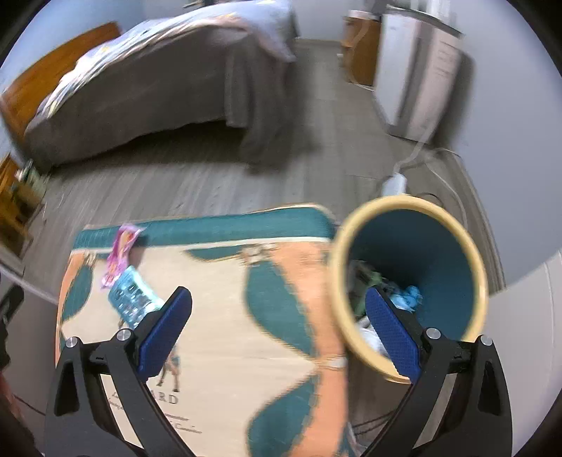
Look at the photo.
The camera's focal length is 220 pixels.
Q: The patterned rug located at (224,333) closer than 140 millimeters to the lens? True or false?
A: False.
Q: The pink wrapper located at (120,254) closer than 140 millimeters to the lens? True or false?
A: False.
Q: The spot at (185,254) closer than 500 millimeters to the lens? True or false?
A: True.
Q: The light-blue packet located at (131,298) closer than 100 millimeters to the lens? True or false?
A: False.
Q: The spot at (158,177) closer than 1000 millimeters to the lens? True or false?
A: True.
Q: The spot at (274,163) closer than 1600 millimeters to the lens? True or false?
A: True.
